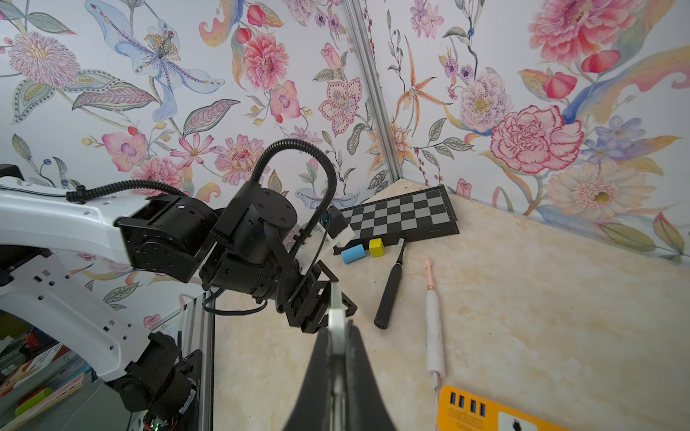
What is the distance between the camera and pixel [462, 212]? Reply in plain English. -> The depth of pixel [462, 212] is 60.2 cm.
Tell me the distance between pixel [170, 402] and pixel [462, 212]. Reply in plain English. -> The segment joining pixel [170, 402] and pixel [462, 212] has a length of 70.1 cm.
What is the depth value of pixel [212, 136]? Reply in plain English. -> Looking through the camera, pixel [212, 136] is about 65.3 cm away.
If I'm looking through this camera, how far away is pixel [170, 402]? Reply in plain English. -> In camera coordinates, pixel [170, 402] has a depth of 42.2 cm.
Given pixel [217, 28] and pixel [518, 281], return the one closer to the camera. Reply in plain English. -> Of pixel [217, 28] and pixel [518, 281], the one in front from the camera's view is pixel [518, 281].
